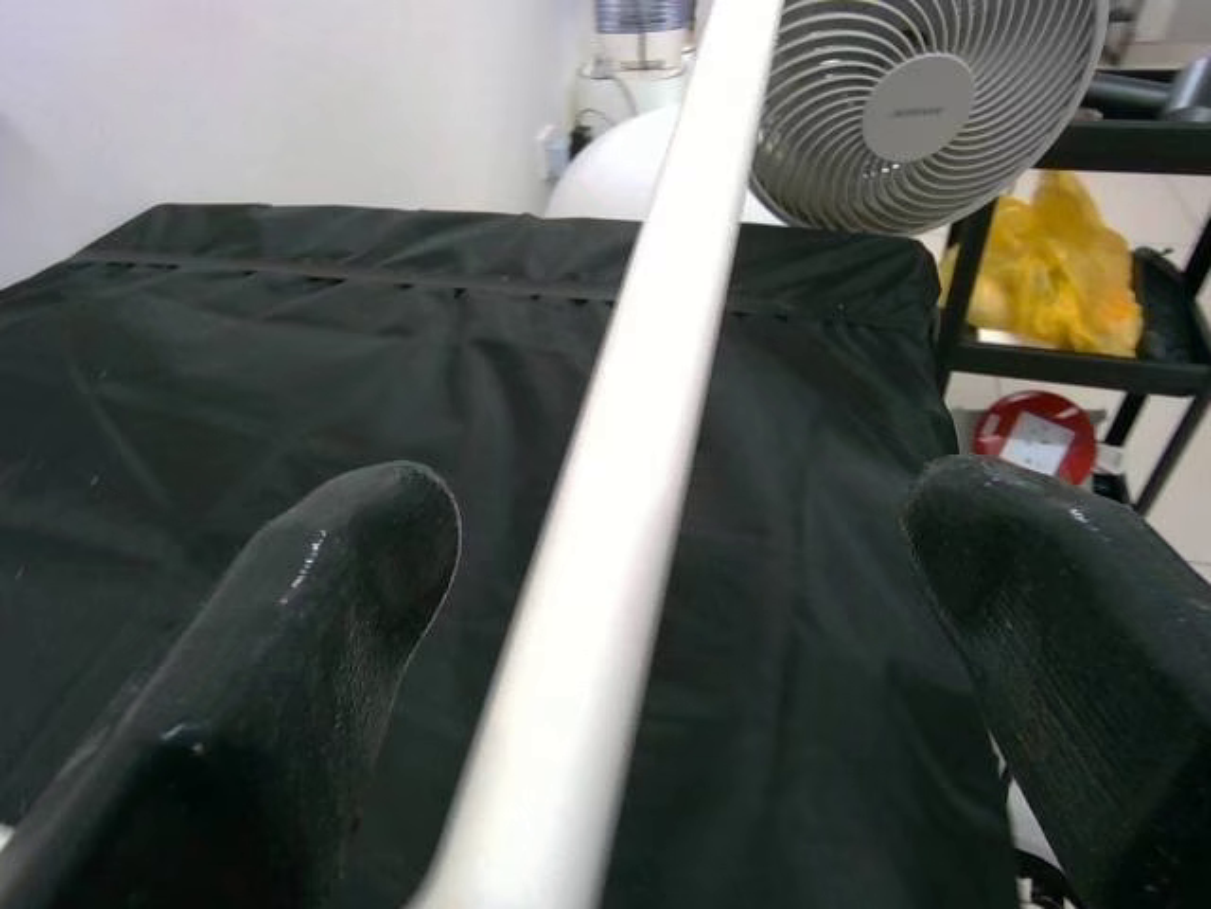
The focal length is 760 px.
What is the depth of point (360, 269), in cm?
50.5
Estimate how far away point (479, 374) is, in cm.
40.4
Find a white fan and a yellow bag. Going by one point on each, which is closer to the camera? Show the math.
White fan: at (905, 108), depth ~ 50.3 cm
Yellow bag: at (1053, 285), depth ~ 95.9 cm
Comparison: 50.3 < 95.9
Closer to the camera: white fan
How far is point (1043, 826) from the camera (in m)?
0.075
